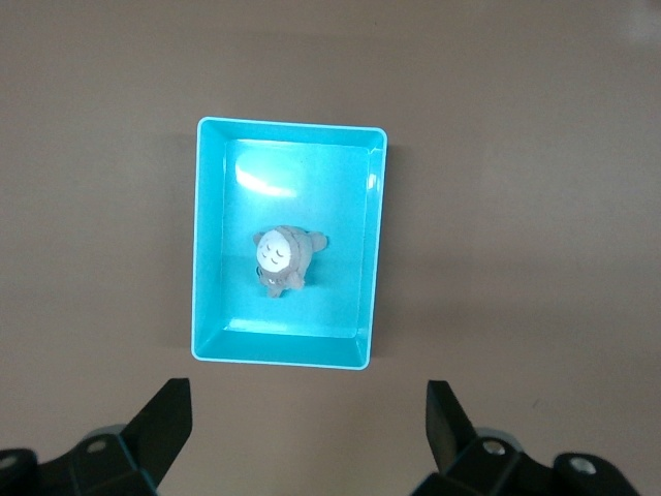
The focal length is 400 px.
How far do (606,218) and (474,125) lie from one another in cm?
25.9

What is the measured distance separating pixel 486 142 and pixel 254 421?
1.909 feet

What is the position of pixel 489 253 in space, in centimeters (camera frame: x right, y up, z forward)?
(24.6, -0.2, 63.3)

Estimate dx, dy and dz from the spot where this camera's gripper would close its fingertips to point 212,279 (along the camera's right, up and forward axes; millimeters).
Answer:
(-169, 22, 426)

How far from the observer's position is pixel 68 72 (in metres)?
0.59

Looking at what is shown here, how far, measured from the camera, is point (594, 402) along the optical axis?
666 mm

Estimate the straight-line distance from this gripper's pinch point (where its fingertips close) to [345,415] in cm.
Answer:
54.1

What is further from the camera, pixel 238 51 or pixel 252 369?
pixel 252 369

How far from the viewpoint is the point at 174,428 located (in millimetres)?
137

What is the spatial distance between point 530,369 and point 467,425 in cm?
62.6

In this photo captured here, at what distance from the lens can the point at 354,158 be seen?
61.2cm

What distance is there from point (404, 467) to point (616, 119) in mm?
655

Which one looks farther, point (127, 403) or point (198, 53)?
point (127, 403)

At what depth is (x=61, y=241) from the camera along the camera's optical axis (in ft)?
2.04

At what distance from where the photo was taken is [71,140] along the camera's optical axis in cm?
60.4

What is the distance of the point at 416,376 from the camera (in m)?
0.66

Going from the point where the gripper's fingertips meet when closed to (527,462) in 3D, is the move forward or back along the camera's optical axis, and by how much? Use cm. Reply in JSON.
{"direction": "back", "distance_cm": 5.8}

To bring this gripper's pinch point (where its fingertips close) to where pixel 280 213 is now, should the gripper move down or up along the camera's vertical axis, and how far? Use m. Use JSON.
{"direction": "up", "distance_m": 0.123}

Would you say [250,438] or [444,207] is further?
[250,438]

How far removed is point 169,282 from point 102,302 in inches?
4.46

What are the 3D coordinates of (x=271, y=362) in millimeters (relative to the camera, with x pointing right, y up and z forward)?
(-85, -150, 545)

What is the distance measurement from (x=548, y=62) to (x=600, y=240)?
0.944 ft

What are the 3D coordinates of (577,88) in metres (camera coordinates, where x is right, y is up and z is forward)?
(0.372, 0.250, 0.605)

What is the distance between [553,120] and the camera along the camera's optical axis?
24.01 inches

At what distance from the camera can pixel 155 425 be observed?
4.84 inches
